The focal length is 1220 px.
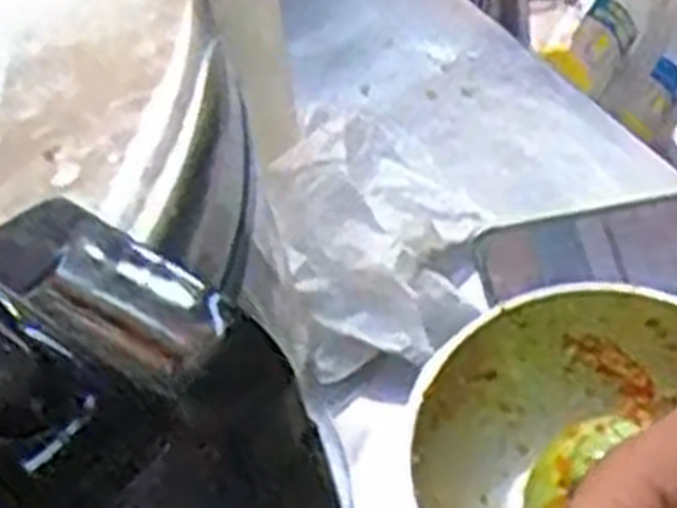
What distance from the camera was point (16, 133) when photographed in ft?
1.16

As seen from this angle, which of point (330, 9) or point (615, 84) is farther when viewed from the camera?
point (615, 84)

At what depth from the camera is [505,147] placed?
79.5 centimetres

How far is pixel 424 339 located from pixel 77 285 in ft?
1.29

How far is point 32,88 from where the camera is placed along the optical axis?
1.210 ft

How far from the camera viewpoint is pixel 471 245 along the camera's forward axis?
73.9 cm

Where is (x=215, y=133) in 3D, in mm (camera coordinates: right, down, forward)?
(-37, -37, 380)

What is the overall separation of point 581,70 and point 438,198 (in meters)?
0.87

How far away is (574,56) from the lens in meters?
1.54

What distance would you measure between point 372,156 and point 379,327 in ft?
0.36

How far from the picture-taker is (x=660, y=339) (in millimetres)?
675

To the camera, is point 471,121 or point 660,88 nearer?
point 471,121

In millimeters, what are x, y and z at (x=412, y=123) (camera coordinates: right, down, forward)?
(49, -86, 807)

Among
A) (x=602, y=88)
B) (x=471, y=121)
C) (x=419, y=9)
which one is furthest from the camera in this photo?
(x=602, y=88)

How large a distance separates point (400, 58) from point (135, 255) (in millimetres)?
560

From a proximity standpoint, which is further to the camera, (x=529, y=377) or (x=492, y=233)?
(x=492, y=233)

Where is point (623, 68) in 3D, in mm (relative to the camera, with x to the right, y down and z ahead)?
(375, -244, 1586)

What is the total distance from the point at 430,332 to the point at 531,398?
72mm

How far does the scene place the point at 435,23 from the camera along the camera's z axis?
0.89 metres

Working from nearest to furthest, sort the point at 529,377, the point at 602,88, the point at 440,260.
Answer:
the point at 529,377 < the point at 440,260 < the point at 602,88

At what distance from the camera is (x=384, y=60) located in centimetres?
86.0

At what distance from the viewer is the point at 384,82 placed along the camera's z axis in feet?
2.78

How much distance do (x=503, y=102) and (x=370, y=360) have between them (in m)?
0.23
